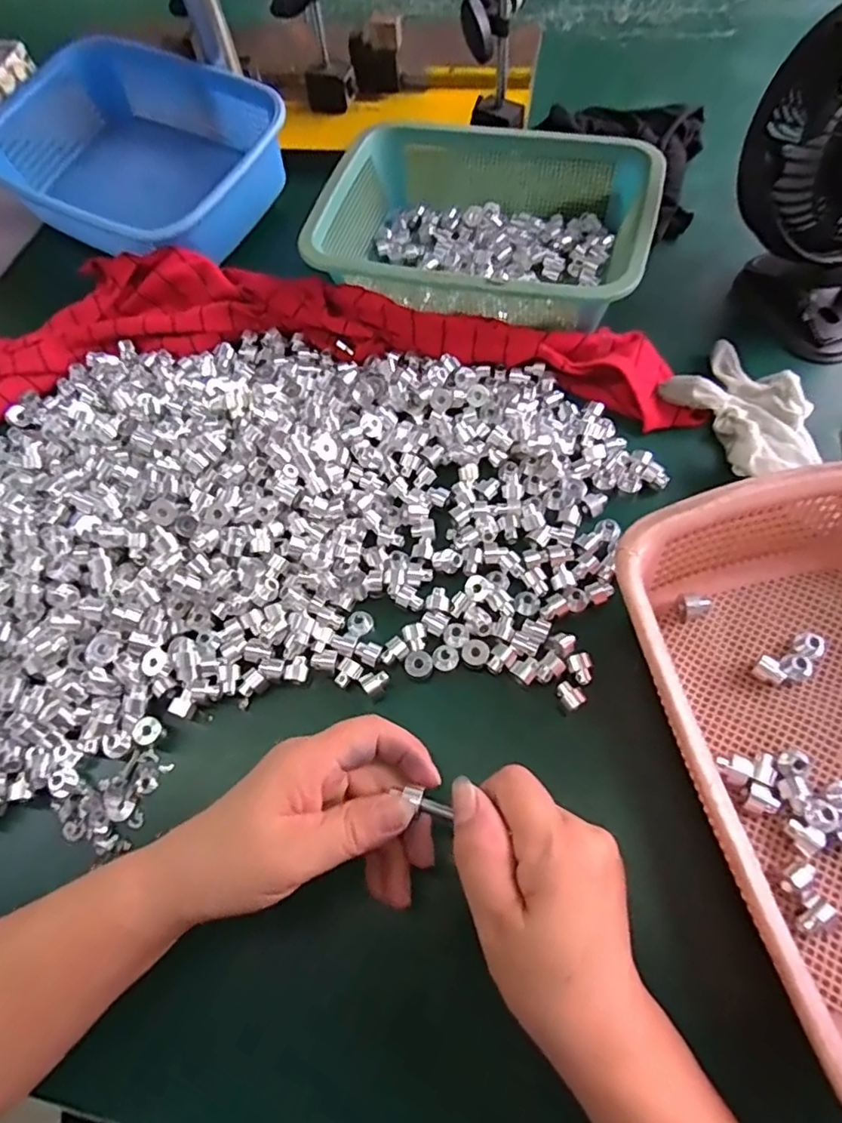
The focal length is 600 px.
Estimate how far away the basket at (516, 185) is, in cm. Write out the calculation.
Edge pixels: (307, 218), (650, 250)
Real size: about 29.9 cm
Apparent size = sqrt((650 - 307)^2 + (250 - 218)^2) = 344 px
Distance = focal length * real size / apparent size = 600 * 29.9 / 344 = 52.2 cm
